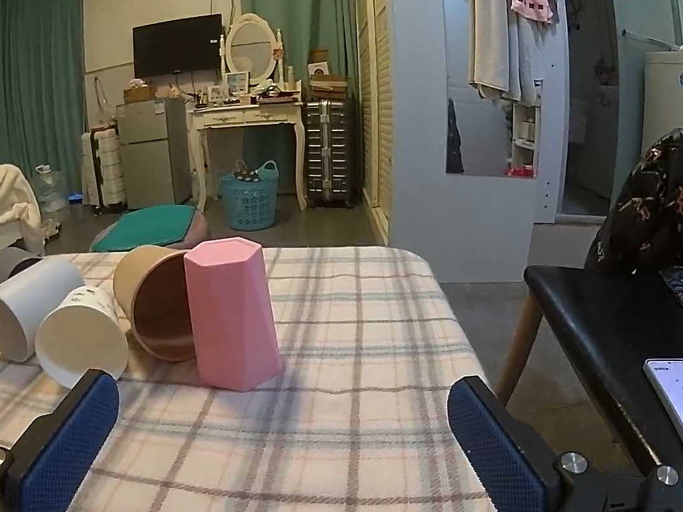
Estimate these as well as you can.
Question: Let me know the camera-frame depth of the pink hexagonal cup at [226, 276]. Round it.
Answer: Roughly 25cm.

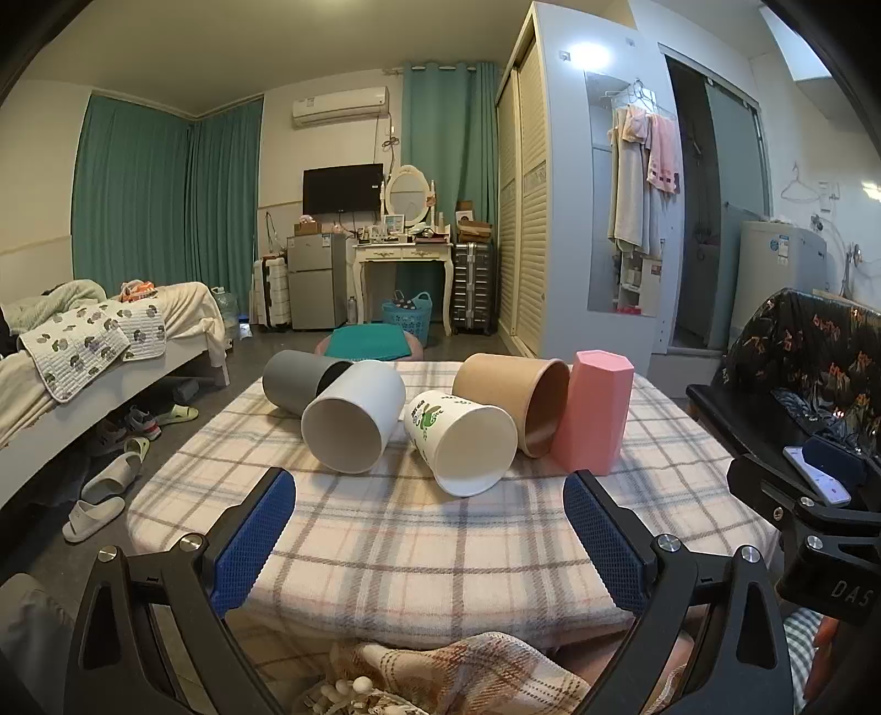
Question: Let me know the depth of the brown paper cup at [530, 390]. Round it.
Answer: Roughly 25cm.

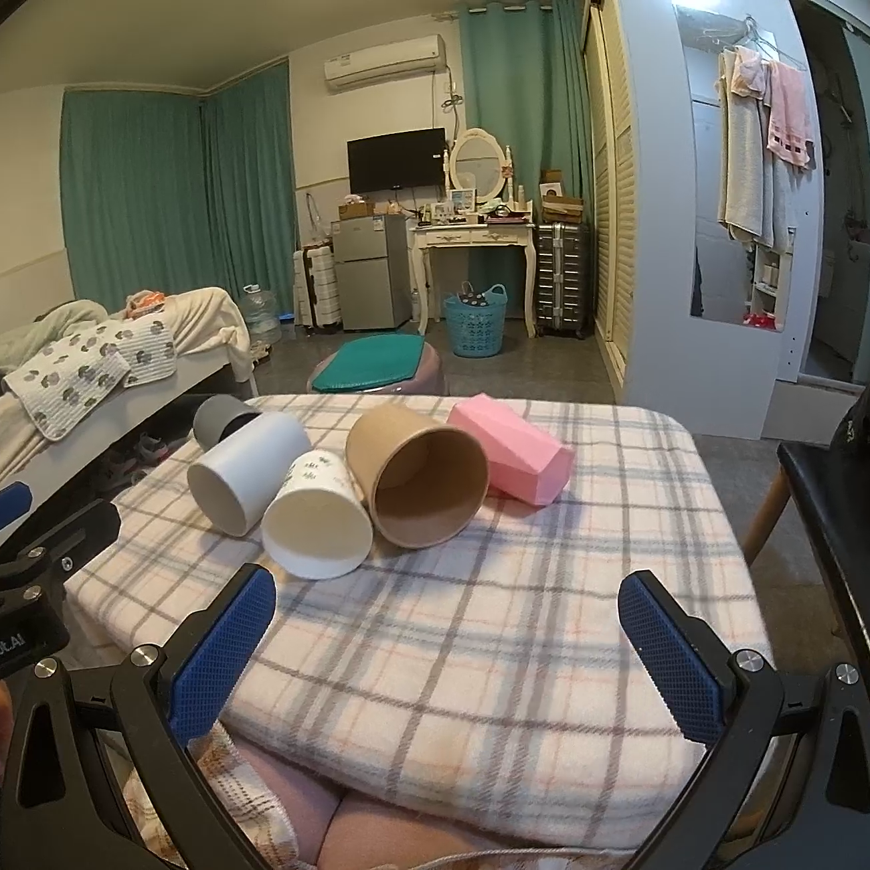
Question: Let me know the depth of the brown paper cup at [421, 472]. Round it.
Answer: Roughly 35cm.

